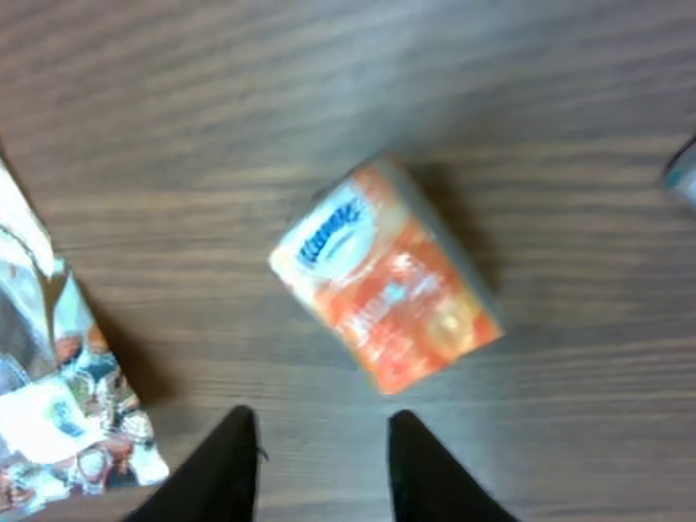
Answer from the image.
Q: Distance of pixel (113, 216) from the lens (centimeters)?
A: About 20.1 cm
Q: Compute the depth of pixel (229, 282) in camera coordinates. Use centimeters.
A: About 20.2 cm
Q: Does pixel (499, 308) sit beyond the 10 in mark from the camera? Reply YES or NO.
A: NO
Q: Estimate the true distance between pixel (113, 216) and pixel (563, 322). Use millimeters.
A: About 191 mm
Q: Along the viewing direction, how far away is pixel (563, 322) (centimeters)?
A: About 18.4 cm
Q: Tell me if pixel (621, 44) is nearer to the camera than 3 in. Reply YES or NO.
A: NO
